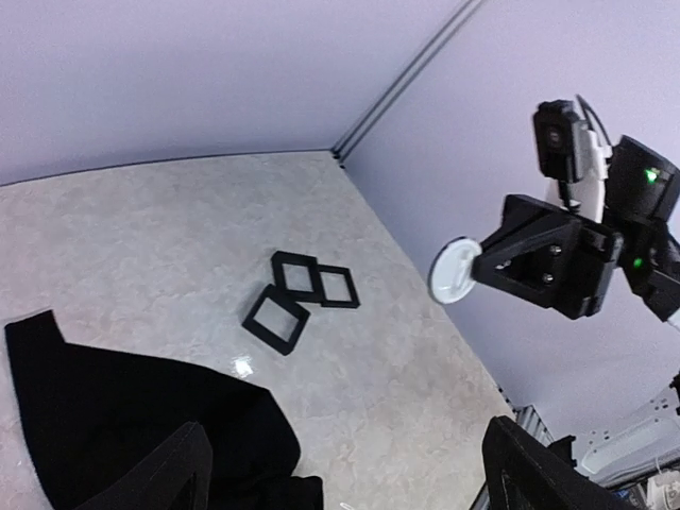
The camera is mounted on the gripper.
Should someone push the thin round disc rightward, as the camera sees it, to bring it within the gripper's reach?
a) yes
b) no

b) no

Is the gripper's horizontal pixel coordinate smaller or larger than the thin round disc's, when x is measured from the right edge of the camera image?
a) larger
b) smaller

a) larger

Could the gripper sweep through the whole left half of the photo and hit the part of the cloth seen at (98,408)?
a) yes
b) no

a) yes

